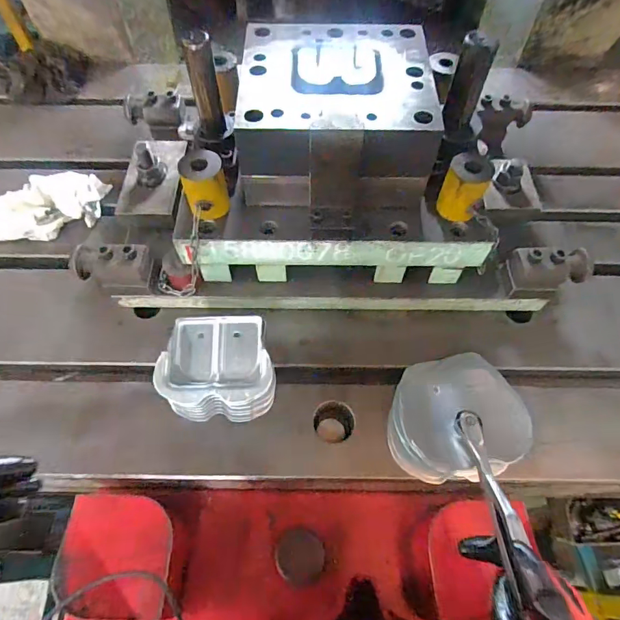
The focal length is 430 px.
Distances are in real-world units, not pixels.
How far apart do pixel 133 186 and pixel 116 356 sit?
0.24 m

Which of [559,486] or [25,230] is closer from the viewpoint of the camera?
[559,486]

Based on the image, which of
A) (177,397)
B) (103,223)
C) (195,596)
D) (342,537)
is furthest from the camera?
(103,223)

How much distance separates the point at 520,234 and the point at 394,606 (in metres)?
0.53

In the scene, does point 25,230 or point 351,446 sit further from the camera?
point 25,230

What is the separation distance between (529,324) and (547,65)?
0.60 meters

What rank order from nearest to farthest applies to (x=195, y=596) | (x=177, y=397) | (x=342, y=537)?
(x=177, y=397) < (x=195, y=596) < (x=342, y=537)

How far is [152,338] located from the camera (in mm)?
604

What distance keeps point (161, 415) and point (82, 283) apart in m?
0.23

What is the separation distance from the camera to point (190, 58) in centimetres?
46.2

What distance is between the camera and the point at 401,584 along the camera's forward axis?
1.721ft

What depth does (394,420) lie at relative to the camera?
52.2 centimetres

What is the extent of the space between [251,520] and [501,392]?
361 mm

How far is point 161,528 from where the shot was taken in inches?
18.79

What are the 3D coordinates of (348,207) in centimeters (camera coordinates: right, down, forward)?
(4.4, -11.9, 49.4)

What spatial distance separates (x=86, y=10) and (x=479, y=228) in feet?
2.62

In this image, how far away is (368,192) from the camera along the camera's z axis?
1.591 ft

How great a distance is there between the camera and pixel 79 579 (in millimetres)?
450

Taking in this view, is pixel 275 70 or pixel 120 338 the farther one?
pixel 120 338

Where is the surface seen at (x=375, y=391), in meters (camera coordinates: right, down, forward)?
(0.085, 0.105, 0.547)

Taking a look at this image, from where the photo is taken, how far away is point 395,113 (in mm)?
452

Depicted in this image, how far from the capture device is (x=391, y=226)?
513 mm

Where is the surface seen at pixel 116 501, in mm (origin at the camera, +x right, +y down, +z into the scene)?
(-220, 218, 485)
